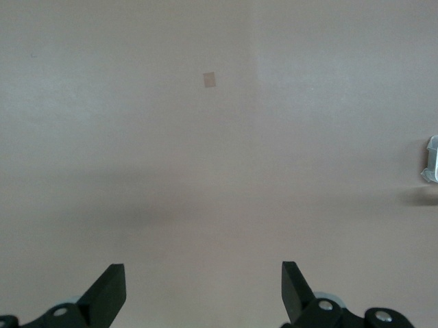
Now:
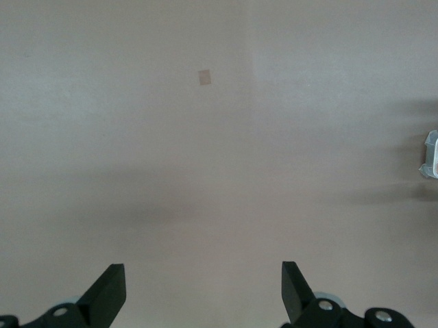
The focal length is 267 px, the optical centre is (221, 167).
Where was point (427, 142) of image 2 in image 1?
[429, 146]
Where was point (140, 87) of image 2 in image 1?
[145, 89]
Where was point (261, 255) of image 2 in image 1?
[263, 257]
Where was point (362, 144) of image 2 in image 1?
[365, 147]
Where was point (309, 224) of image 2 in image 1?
[311, 227]
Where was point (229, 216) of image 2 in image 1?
[232, 217]
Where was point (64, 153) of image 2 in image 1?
[68, 153]
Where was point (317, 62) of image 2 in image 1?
[320, 66]
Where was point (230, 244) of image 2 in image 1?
[232, 246]
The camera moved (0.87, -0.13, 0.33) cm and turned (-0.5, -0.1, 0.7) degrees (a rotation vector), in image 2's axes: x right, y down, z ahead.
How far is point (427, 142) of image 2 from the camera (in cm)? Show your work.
Same point in image 1: (429, 146)
Lens distortion: small
Without the rotation = (429, 146) rotated by (0.5, 0.1, -0.7) degrees = (430, 141)
Disparity in x = 430 - 427 = 3 px, too small to triangulate
Depth ~ 56.6 cm
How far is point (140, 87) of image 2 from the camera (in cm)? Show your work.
Same point in image 1: (145, 89)
Lens distortion: small
Without the rotation = (145, 89) rotated by (0.5, 0.1, -0.7) degrees = (144, 87)
Disparity in x = 144 - 140 = 4 px, too small to triangulate
Depth ~ 55.0 cm
